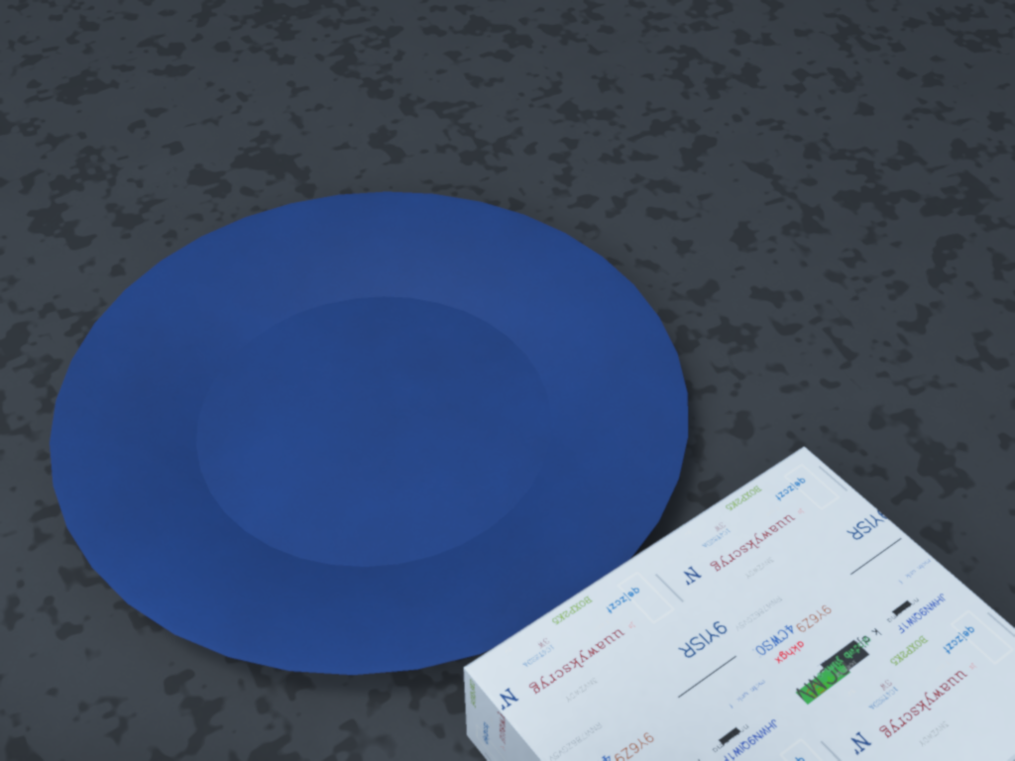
Query: Is the spot at <623, 741> or the plate at pixel <368, 432> the nearer one?
Result: I'd say the spot at <623, 741>.
Query: How far does the spot at <413, 635> lie from the point of view of this shot?
Result: It's about 400 millimeters away.
Query: depth of the spot at <574, 551>
Result: The camera is 420 millimeters from the spot at <574, 551>.
Query: Report the depth value at the spot at <749, 738>.
Result: That's 352 millimeters.
Query: Estimate the distance between the camera and the spot at <958, 702>.
Result: Maybe 359 millimeters.
Query: Quick one: depth of the spot at <888, 607>?
Result: The spot at <888, 607> sits about 378 millimeters away.
Query: Tell me the distance from the viewpoint to the spot at <716, 551>.
Result: 390 millimeters from the camera.
